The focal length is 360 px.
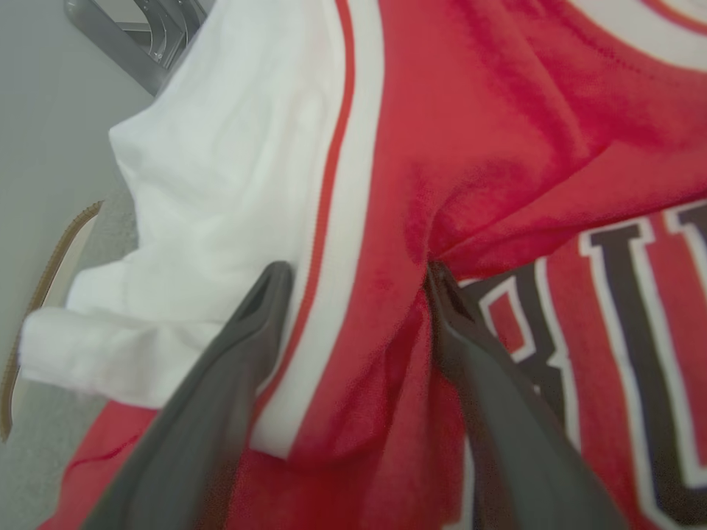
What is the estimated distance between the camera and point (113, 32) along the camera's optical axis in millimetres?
443

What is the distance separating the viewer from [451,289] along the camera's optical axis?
0.093 m

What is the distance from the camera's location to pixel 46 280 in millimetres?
415

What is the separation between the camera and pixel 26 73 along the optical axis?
0.368 m

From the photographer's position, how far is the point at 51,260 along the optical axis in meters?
0.419

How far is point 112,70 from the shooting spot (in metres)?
0.466

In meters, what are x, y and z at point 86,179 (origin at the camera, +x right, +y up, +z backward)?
(-0.352, 0.112, -0.455)

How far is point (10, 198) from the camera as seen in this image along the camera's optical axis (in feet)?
1.232

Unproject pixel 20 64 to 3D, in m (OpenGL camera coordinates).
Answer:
(-0.365, 0.220, -0.362)

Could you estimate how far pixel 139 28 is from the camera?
546 millimetres

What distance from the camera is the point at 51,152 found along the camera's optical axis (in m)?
0.408

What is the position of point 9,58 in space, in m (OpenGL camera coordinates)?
(-0.369, 0.221, -0.350)
